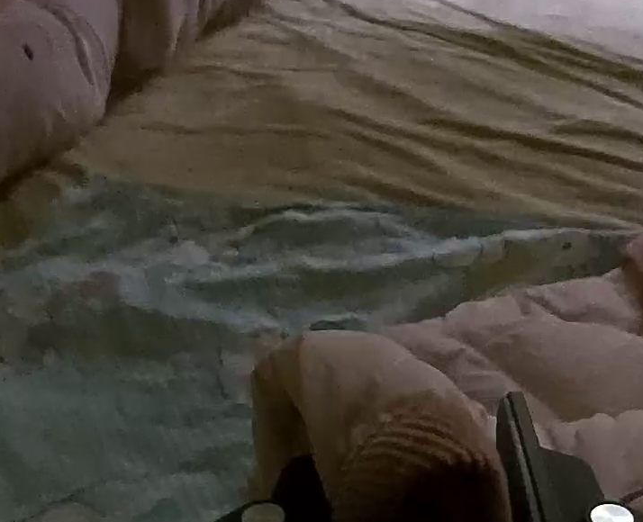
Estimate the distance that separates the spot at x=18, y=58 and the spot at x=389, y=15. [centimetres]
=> 61 centimetres
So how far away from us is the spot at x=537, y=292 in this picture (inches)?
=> 12 inches
